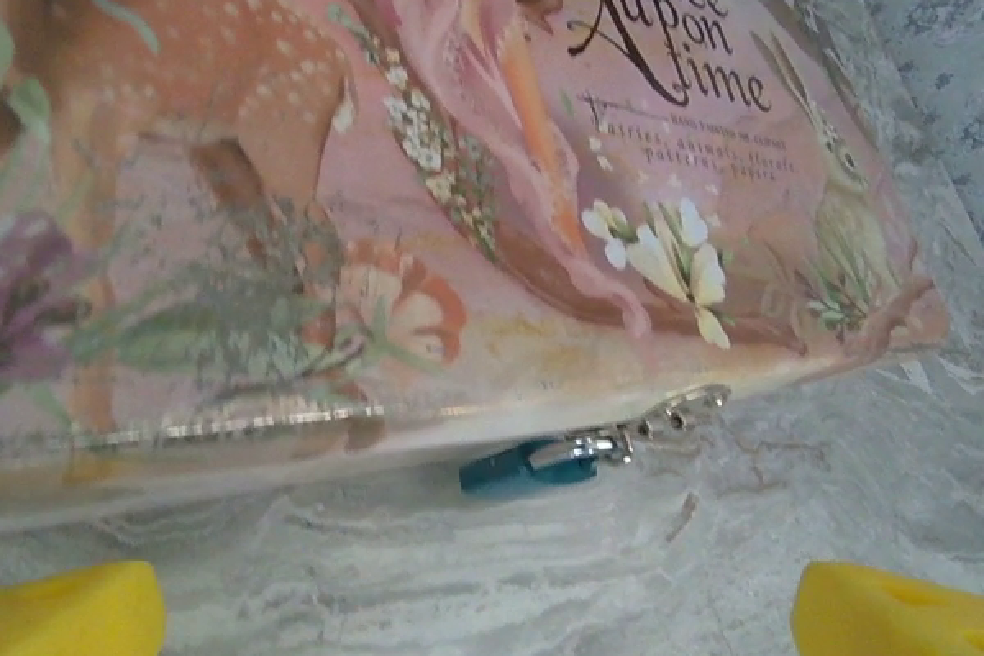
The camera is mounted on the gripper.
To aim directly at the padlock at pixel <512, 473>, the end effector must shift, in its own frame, down.
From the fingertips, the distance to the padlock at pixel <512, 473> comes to 63 millimeters.
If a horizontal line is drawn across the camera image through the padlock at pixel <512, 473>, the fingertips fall below it.
